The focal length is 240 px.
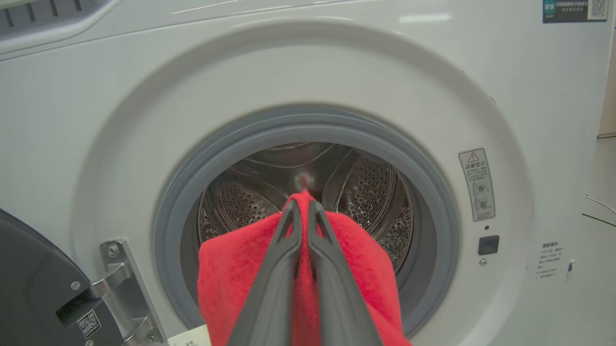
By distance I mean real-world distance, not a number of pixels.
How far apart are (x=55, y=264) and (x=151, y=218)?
77mm

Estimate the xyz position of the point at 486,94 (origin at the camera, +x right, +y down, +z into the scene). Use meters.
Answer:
(0.152, -0.078, 0.198)

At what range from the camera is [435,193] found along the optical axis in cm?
22.7

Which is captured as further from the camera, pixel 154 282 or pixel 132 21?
pixel 154 282

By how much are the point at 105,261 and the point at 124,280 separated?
0.092ft

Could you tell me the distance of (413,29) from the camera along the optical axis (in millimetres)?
184

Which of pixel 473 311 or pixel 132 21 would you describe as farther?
pixel 473 311

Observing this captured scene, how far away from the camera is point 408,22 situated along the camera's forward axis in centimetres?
18.3

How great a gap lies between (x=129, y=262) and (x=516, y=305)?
16.48 inches

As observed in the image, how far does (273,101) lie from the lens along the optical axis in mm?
207

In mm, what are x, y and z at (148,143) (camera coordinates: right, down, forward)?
(-146, -39, 211)

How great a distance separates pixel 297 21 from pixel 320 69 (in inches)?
1.57

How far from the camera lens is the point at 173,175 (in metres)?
0.220

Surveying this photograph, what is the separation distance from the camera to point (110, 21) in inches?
7.07

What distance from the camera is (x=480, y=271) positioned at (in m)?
0.244

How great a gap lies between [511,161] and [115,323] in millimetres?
416

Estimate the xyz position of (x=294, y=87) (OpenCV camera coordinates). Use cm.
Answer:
(-1.3, -8.6, 20.4)

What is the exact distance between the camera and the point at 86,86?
191 mm

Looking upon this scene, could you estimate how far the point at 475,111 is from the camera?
0.679 ft

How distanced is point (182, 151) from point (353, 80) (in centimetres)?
16.5
